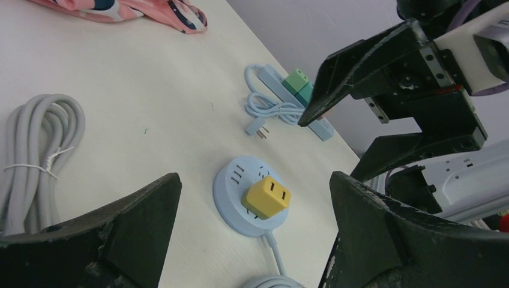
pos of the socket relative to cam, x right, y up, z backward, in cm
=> (-3.0, -5.2, -32.3)
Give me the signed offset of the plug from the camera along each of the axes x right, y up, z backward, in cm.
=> (0.8, -6.1, -29.5)
